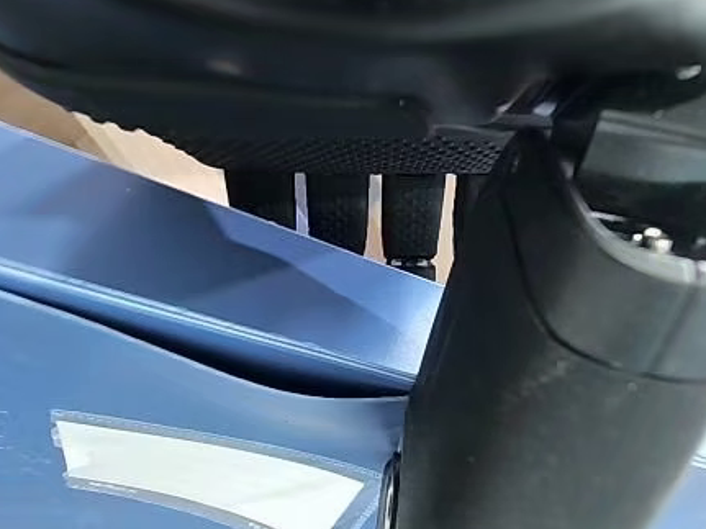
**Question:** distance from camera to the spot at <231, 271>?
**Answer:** 9.9 cm

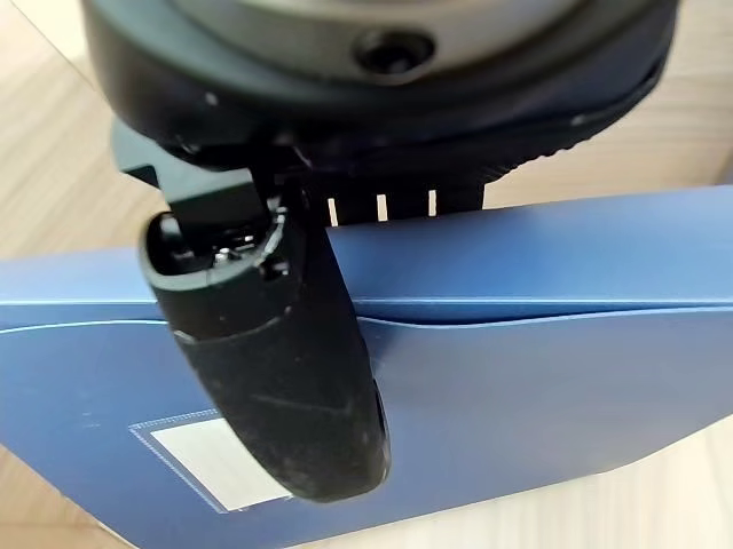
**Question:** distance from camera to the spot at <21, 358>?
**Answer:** 8.7 cm

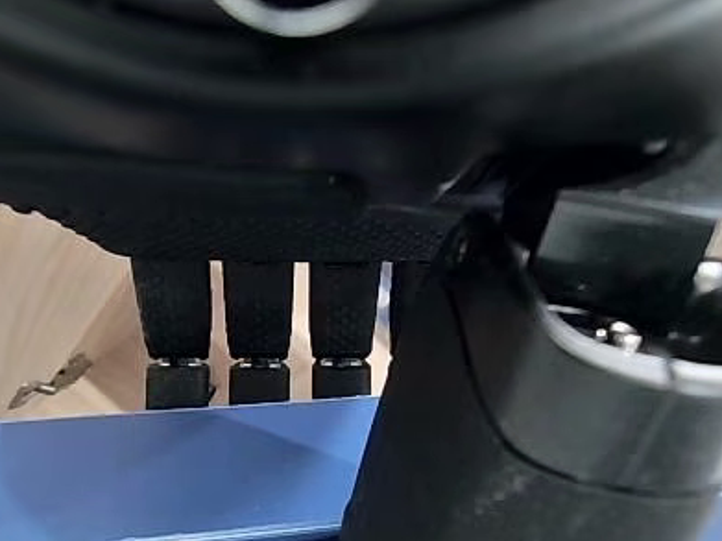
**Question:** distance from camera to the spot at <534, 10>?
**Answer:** 4.8 cm

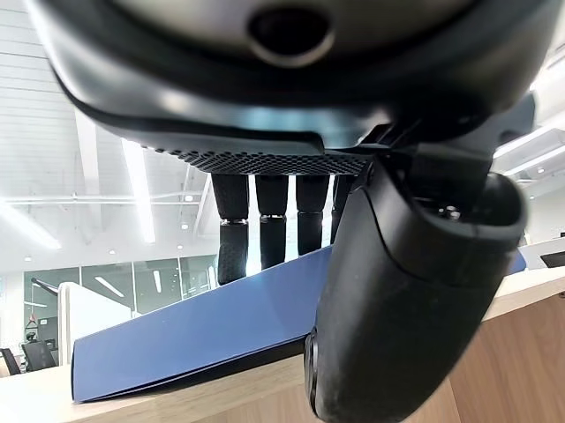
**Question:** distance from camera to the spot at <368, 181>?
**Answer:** 6.2 cm

